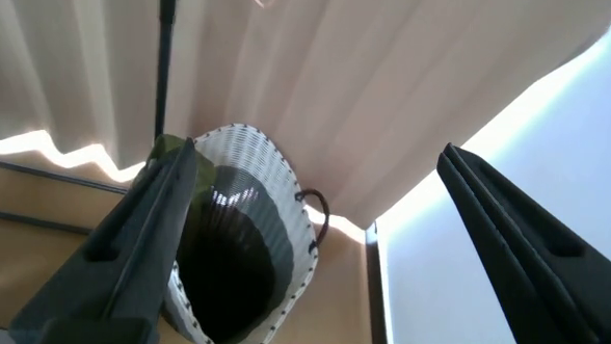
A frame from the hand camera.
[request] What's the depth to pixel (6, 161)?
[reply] 96.8 centimeters.
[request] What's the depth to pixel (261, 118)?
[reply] 103.1 centimeters.
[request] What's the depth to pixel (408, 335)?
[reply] 102.4 centimeters.
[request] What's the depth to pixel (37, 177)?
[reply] 97.9 centimeters.
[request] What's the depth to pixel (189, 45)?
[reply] 81.7 centimeters.
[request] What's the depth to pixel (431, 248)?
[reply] 102.2 centimeters.
